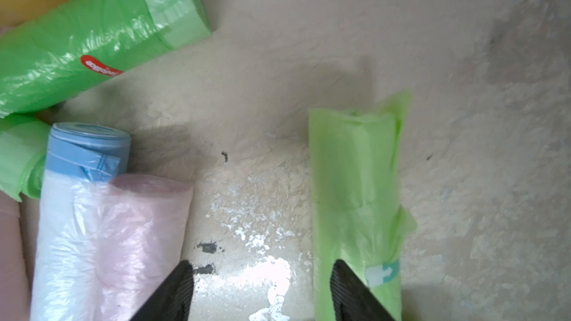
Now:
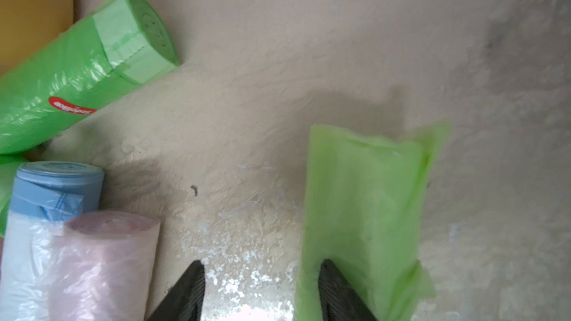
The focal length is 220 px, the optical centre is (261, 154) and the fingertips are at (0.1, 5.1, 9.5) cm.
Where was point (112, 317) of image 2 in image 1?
[160, 267]
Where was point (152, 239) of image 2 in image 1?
[189, 200]
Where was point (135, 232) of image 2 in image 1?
[175, 193]
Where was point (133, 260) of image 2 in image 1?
[178, 218]
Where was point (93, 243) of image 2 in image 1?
[145, 200]
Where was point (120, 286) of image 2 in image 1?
[167, 239]
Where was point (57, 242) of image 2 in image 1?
[109, 199]
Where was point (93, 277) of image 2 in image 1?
[146, 231]
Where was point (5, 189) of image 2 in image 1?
[31, 149]
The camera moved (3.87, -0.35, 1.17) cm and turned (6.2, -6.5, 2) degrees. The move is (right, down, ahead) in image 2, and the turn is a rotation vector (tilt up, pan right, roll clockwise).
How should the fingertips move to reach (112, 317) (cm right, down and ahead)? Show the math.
Match in image 1: (160, 267)
Lens distortion: small
Corrected for the turn = (160, 267) rotated by (-6.2, 6.5, -2) degrees = (188, 296)
Shift in x = 188 - 112 = 76 px
Pixels from centre = 188 - 261 = -73 px
Depth = (focal length × move right - pixels from centre × move ahead) / shift = (220 × 3.87 - (-73) × 1.17) / 76 = (851.4 - (-85.41)) / 76 = 936.81 / 76 = 12.3 cm
Right of the camera ≈ -8.4 cm
Down from the camera ≈ 8.6 cm
From the fingertips = (right, down, depth) - fingertips = (-8.4, 8.6, 12.3) - (0.1, 5.1, 9.5) = (-8.5, 3.5, 2.8) cm
Would closing now pinch that exact spot? no
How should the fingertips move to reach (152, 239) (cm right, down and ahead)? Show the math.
Match in image 1: (189, 200)
Lens distortion: small
Corrected for the turn = (189, 200) rotated by (-6.2, 6.5, -2) degrees = (216, 226)
Shift in x = 216 - 152 = 64 px
Pixels from centre = 216 - 261 = -45 px
Depth = (focal length × move right - pixels from centre × move ahead) / shift = (220 × 3.87 - (-45) × 1.17) / 64 = (851.4 - (-52.65)) / 64 = 904.05 / 64 = 14.1 cm
Right of the camera ≈ -7.0 cm
Down from the camera ≈ 5.1 cm
From the fingertips = (right, down, depth) - fingertips = (-7.0, 5.1, 14.1) - (0.1, 5.1, 9.5) = (-7.1, 0.0, 4.6) cm
Would closing now pinch that exact spot? no
